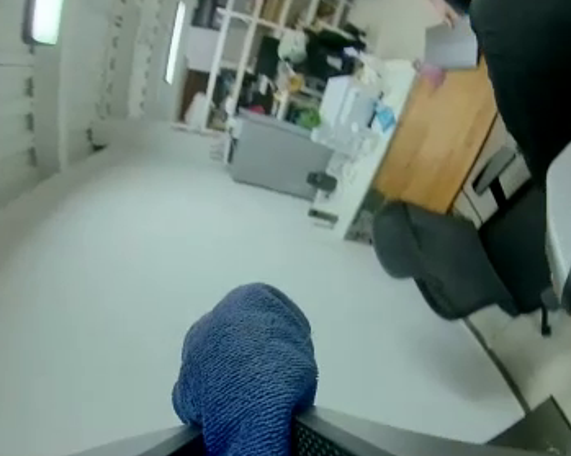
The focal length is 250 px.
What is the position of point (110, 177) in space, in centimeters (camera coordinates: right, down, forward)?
(-120.1, -41.9, 151.2)

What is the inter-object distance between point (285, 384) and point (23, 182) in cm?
197.2

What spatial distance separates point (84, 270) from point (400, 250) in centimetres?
109.8

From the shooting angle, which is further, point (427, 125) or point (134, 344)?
point (427, 125)

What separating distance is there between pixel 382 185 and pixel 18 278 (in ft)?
6.01

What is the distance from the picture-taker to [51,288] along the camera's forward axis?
0.57m

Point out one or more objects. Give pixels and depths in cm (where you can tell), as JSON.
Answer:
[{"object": "cloth", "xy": [246, 435], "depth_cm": 6.8}, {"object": "person", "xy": [542, 18]}]

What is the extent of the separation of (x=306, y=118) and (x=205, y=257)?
1115mm

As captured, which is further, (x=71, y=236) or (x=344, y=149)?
(x=344, y=149)

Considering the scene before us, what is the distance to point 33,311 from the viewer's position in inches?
18.64

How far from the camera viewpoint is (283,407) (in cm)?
7.6

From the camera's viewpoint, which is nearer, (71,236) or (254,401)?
(254,401)

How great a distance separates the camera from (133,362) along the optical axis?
1.627ft

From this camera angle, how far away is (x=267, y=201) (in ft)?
6.28

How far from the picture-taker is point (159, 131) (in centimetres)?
232.0

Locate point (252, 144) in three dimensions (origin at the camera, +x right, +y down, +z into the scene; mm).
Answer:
(-249, -678, 2008)

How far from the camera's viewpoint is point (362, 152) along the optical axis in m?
1.72

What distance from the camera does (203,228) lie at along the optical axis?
1.25 meters
